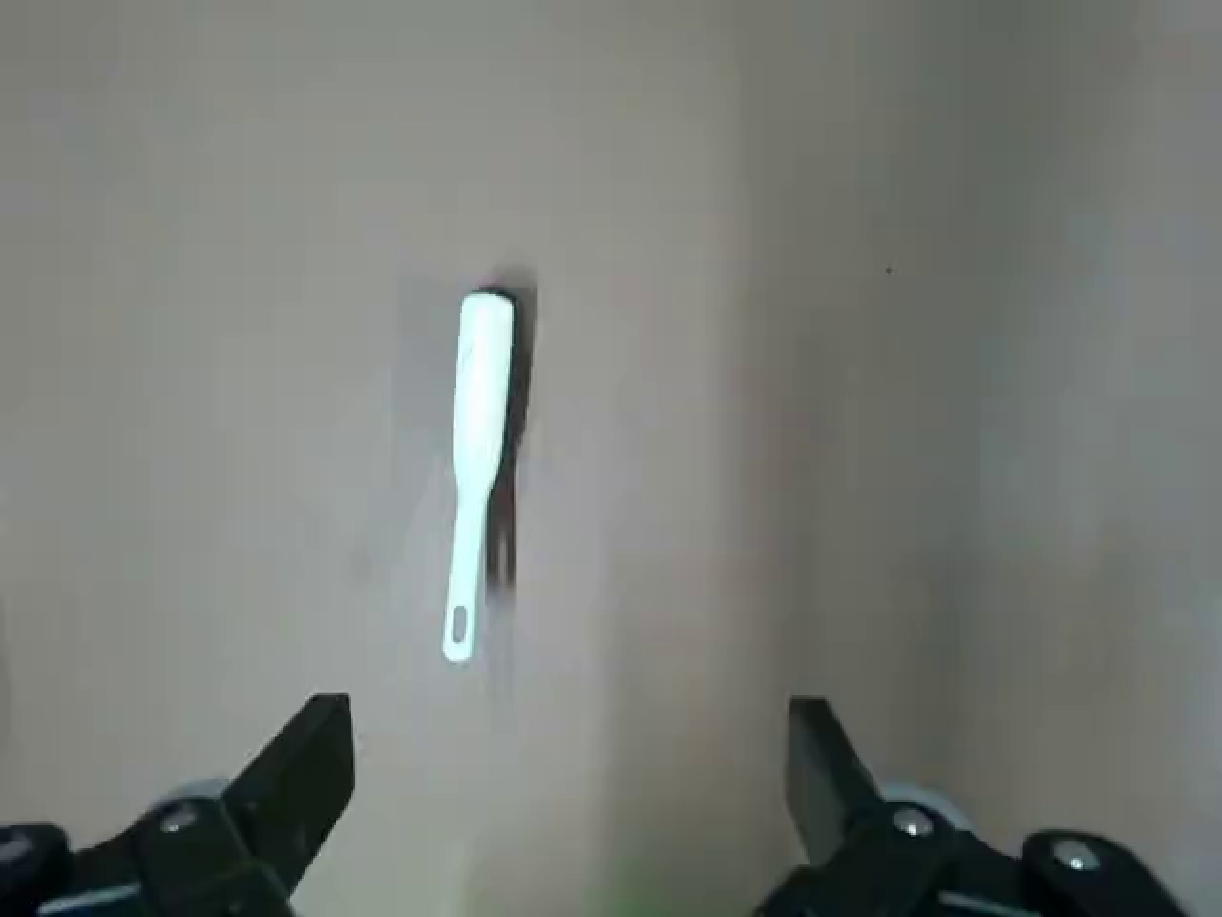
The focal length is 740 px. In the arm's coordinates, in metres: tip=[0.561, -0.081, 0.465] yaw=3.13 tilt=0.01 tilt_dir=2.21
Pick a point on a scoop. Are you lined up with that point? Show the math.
Scoop: at (485, 323)
Spot straight below the gripper: (609, 452)
Error right in the image ≈ -0.091 m
Error up in the image ≈ 0.104 m
Image right, in the arm's axes = (cos(yaw), sin(yaw)) = (cos(3.13), sin(3.13)) = (-1.000, 0.012)
Image up, in the arm's axes = (-sin(yaw), cos(yaw)) = (-0.012, -1.000)
Move = error right × image right + error up × image up = -0.091 × (-1.000, 0.012) + 0.104 × (-0.012, -1.000) = (0.090, -0.105) m
Goal = tip + move = (0.561, -0.081) + (0.090, -0.105) = (0.651, -0.186) m
Distance to move = √(0.090² + (-0.105)²) = 0.138 m
Lined up (within 0.02 m)? 0.138 ≥ 0.02, so no
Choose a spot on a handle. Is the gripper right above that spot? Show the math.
Handle: at (468, 524)
Spot straight below the gripper: (609, 452)
Error right in the image ≈ -0.108 m
Error up in the image ≈ -0.050 m
Image right, in the arm's axes = (cos(yaw), sin(yaw)) = (cos(3.13), sin(3.13)) = (-1.000, 0.012)
Image up, in the arm's axes = (-sin(yaw), cos(yaw)) = (-0.012, -1.000)
Move = error right × image right + error up × image up = -0.108 × (-1.000, 0.012) + (-0.050) × (-0.012, -1.000) = (0.109, 0.049) m
Goal = tip + move = (0.561, -0.081) + (0.109, 0.049) = (0.670, -0.032) m
Distance to move = √(0.109² + 0.049²) = 0.120 m
Lined up (within 0.02 m)? 0.120 ≥ 0.02, so no
